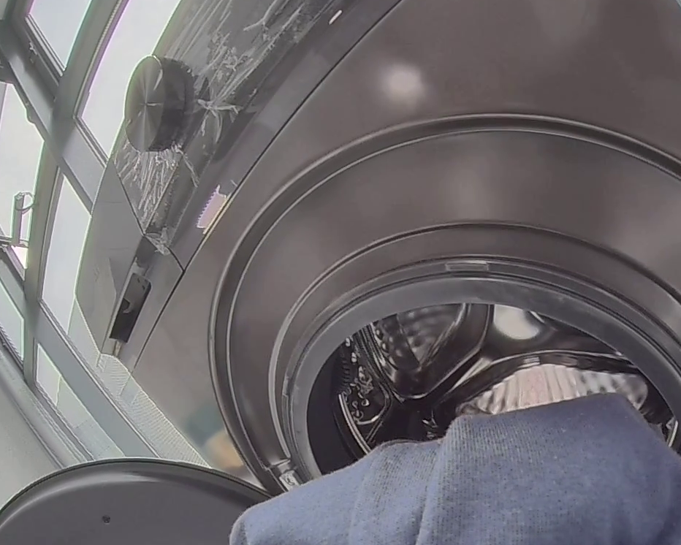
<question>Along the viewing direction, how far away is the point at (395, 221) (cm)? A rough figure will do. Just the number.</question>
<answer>20</answer>
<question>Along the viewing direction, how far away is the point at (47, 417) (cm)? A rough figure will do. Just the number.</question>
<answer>293</answer>
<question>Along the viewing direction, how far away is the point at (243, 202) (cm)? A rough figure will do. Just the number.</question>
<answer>23</answer>
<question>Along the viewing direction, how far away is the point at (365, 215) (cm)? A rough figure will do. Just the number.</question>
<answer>20</answer>
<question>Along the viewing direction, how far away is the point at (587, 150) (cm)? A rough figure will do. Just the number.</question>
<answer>14</answer>
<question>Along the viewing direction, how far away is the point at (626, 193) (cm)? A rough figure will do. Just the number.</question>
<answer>14</answer>
